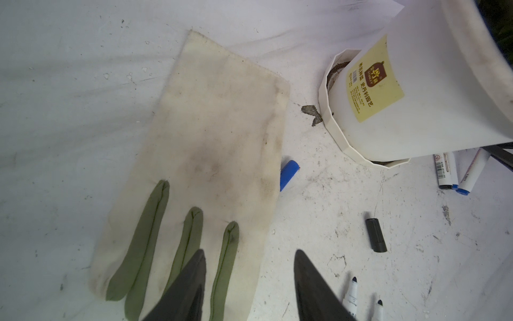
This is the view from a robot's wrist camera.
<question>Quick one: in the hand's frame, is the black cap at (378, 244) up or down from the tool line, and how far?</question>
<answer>The up/down offset of the black cap at (378, 244) from the tool axis, in the gripper frame, is 9.0 centimetres down.</answer>
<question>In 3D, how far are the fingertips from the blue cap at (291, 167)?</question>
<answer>Distance from the claw tips to the blue cap at (291, 167) is estimated at 11.9 centimetres.</answer>
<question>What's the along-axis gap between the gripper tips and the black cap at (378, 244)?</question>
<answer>Only counting the approach direction, the black cap at (378, 244) is forward of the fingertip plane by 8.2 centimetres.</answer>
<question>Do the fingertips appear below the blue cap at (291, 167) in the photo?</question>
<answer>Yes.</answer>
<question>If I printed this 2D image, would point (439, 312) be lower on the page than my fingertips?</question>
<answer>Yes.</answer>
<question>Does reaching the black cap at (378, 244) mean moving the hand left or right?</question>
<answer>Compared with the jaws, the black cap at (378, 244) is off to the right.</answer>
